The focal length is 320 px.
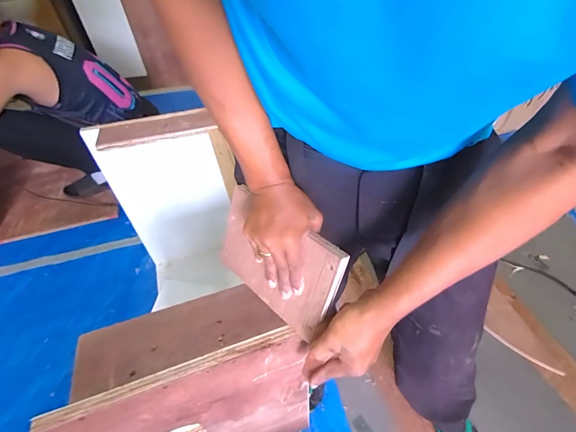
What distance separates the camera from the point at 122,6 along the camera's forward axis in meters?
2.008

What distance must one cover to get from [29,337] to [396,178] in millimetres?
1335

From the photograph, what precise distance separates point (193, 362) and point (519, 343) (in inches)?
43.26

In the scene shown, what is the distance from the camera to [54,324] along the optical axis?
1179 mm

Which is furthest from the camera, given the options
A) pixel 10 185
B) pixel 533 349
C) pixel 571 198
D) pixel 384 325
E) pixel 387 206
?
pixel 10 185

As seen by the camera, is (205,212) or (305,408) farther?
(205,212)

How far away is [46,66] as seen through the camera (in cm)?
123.6

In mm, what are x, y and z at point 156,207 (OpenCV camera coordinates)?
(-429, -28, 1102)

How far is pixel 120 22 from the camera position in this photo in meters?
2.041

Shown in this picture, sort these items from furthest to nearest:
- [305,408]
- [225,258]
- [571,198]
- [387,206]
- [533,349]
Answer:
[533,349]
[305,408]
[225,258]
[387,206]
[571,198]

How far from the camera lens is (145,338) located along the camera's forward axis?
0.487 meters

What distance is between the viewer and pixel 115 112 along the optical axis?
4.528 ft

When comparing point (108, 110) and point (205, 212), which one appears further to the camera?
point (108, 110)

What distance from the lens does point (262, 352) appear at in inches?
18.38

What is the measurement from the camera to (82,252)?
1.385m

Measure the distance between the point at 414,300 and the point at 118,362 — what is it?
0.405m

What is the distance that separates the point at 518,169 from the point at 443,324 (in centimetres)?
35.0

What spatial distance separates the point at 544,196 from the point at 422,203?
15.7 centimetres

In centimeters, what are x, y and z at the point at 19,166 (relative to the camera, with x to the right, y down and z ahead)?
(-130.2, -24.1, 167.8)

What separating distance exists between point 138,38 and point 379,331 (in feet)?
7.897

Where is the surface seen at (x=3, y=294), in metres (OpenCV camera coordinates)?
(-1.040, 0.289, 1.269)

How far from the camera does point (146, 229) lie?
1.126 meters

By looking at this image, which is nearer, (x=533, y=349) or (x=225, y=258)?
(x=225, y=258)
